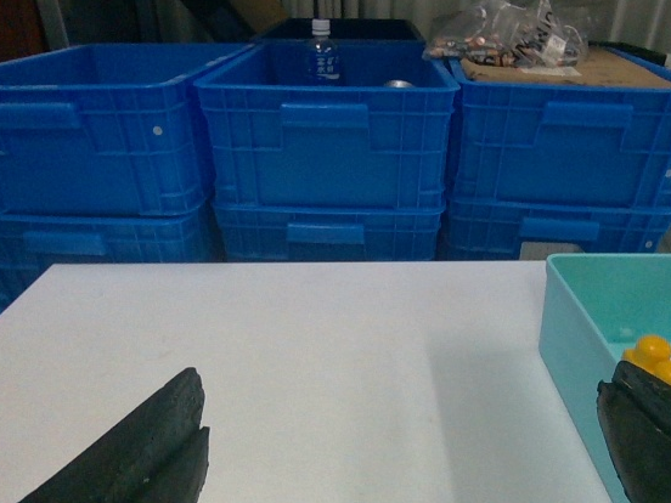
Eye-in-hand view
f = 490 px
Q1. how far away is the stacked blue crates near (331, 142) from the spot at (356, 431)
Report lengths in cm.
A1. roughly 34.8 centimeters

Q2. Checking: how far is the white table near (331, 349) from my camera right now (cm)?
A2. Somewhere near 48.1 centimeters.

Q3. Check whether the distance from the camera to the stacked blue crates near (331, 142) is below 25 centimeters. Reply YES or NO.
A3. NO

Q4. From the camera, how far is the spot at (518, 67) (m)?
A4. Somewhere near 0.745 meters.

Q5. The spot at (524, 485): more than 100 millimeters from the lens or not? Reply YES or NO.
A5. YES

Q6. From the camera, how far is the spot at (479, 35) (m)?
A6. The camera is 0.755 meters from the spot at (479, 35).

